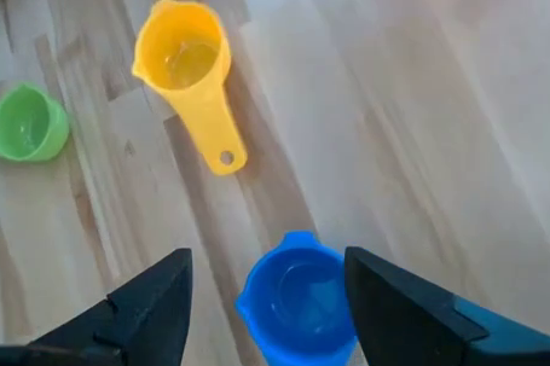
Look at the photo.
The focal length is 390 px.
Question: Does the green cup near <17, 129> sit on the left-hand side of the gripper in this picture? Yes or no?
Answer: Yes

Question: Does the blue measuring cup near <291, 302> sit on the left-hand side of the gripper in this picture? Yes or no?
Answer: No

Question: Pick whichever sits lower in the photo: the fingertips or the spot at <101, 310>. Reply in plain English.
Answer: The spot at <101, 310> is lower in the photo.

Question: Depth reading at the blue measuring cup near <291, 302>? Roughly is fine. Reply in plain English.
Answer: Close to 29 centimeters.

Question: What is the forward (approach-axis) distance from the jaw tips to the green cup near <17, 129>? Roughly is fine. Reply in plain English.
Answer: Something like 26 centimeters.

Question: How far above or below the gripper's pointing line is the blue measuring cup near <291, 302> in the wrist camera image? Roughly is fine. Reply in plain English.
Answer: Should be 12 centimeters down.

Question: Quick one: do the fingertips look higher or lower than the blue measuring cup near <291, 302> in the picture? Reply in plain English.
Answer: The fingertips are higher in the picture.

